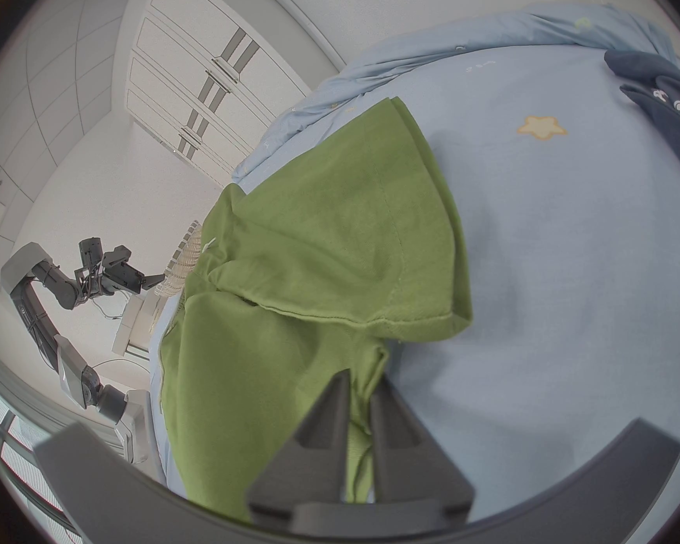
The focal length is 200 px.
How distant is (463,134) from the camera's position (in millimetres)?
121

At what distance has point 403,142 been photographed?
86 mm

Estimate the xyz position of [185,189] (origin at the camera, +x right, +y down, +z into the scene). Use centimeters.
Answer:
(-167.0, -86.2, 177.0)

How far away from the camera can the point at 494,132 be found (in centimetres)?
10.2

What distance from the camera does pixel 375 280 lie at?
8.7cm

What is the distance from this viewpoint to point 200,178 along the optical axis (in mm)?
1802

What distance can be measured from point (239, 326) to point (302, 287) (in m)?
0.05

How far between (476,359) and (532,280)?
37mm

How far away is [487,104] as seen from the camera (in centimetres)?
11.9

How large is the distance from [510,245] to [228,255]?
0.789ft

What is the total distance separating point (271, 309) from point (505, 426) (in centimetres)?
11.8

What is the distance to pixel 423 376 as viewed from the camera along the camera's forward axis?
6.7 cm

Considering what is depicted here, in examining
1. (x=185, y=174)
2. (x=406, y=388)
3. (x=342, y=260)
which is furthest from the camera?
(x=185, y=174)

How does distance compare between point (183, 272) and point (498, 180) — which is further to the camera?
point (183, 272)

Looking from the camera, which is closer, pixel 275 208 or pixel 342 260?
pixel 342 260

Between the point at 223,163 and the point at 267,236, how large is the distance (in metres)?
2.01

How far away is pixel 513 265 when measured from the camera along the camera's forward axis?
2.55 inches

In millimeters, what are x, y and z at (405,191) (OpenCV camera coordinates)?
(29, -35, 82)

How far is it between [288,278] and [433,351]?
0.09 metres

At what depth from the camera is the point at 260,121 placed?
1.13 meters

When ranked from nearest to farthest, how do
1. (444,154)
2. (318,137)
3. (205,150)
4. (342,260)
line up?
(342,260), (444,154), (318,137), (205,150)

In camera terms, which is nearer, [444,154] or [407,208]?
[407,208]

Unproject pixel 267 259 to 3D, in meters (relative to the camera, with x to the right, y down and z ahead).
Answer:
(-0.055, -0.009, 0.149)
